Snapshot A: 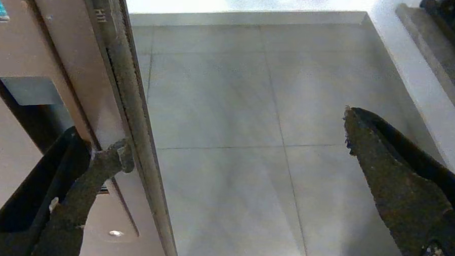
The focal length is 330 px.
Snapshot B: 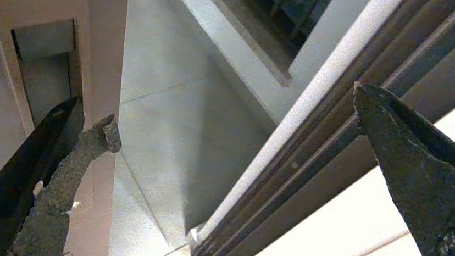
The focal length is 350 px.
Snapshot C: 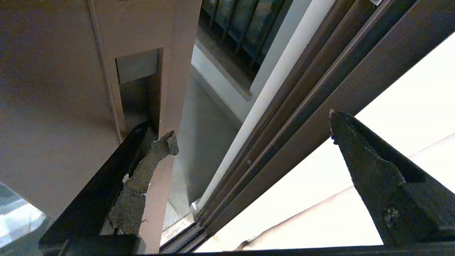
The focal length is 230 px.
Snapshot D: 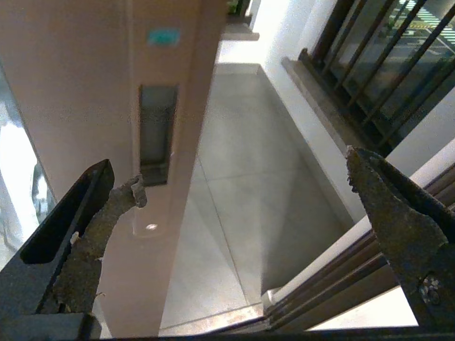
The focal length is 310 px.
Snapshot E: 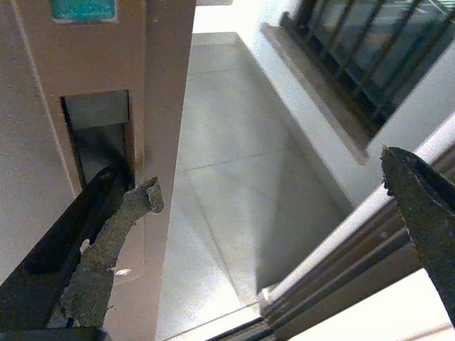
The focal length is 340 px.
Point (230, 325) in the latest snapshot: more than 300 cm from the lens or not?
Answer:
No.
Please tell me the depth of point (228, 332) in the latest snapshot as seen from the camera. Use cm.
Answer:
109 cm.
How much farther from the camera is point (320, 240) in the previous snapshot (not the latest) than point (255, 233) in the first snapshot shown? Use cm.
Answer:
25 cm.
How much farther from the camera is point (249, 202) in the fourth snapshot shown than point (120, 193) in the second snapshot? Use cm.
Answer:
26 cm.
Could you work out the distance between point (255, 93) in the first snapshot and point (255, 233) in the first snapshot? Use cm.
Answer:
61 cm.
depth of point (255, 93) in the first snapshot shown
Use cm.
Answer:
147 cm.
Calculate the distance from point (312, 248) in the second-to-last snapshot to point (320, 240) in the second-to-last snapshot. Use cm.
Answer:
6 cm.
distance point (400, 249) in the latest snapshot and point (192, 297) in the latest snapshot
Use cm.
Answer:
76 cm.
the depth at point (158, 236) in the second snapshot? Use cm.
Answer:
115 cm.
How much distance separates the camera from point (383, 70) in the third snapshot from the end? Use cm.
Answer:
25 cm.
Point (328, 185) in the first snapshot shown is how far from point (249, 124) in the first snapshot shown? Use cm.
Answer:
39 cm.
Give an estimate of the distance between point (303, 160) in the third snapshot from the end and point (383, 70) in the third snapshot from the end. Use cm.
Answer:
21 cm.
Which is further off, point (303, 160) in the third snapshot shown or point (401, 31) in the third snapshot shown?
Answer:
Point (303, 160) in the third snapshot shown.
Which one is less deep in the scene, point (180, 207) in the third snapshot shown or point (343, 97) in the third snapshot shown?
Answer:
Point (343, 97) in the third snapshot shown.
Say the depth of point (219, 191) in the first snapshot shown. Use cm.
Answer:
122 cm.
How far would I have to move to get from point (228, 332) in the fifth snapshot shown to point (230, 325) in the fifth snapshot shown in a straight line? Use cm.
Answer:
2 cm.
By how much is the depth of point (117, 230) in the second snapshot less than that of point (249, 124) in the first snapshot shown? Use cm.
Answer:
27 cm.
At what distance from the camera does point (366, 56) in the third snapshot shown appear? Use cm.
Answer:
25 cm.
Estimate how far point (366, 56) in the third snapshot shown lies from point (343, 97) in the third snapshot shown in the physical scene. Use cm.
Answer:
6 cm.
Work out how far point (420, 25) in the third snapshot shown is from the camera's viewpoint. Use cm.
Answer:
21 cm.
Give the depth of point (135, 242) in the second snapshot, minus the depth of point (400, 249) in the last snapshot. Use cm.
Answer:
58 cm.
